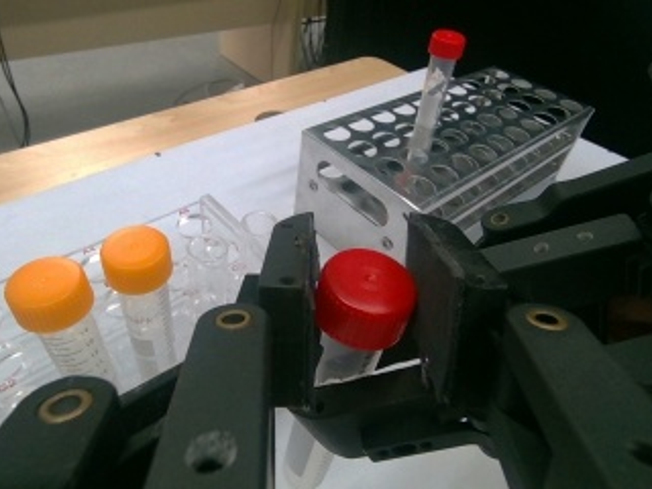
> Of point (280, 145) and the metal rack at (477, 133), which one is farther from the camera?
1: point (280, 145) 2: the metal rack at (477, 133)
1
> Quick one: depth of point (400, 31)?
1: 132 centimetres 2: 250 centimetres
1
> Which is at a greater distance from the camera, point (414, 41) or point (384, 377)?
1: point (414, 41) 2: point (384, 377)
1
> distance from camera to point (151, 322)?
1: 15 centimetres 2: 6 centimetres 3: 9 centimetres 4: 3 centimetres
1
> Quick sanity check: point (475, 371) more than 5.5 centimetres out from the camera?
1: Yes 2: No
1
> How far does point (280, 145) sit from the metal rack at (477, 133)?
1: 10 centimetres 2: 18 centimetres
2
